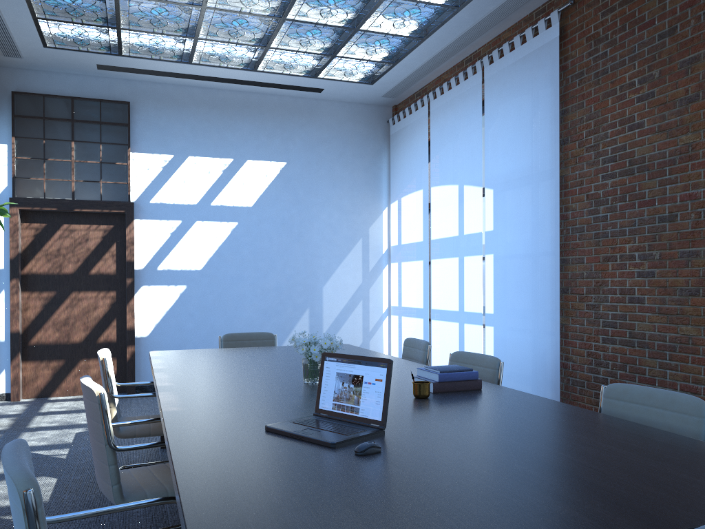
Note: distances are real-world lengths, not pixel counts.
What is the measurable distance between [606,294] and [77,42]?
596 centimetres

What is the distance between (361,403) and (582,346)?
3405 mm

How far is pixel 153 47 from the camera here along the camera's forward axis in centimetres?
675

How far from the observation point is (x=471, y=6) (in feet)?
18.9

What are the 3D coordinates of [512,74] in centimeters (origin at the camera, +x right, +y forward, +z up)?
(158, 601, 211)

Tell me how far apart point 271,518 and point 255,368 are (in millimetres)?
2688

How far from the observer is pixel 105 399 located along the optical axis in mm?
2754

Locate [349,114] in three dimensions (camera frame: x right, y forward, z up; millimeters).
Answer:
(-45, 8782, 2506)

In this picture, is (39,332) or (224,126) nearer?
(39,332)

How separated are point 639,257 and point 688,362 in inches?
33.7

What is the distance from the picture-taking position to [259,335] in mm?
5873

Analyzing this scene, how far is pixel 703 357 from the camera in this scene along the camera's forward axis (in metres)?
4.09

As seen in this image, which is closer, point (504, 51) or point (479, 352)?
point (504, 51)

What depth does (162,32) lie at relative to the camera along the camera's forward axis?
251 inches

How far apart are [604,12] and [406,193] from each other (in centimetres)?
379

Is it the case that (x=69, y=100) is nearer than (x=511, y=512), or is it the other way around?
(x=511, y=512)

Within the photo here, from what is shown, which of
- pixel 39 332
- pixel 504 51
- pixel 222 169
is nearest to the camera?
pixel 504 51

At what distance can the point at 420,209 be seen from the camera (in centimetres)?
797

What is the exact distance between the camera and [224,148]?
26.8 ft

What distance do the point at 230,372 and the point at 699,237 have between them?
3.26 meters

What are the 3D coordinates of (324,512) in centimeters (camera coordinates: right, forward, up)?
(-7, 151, -56)

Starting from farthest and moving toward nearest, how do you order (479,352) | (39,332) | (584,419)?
(39,332) → (479,352) → (584,419)

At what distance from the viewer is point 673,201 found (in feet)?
14.2
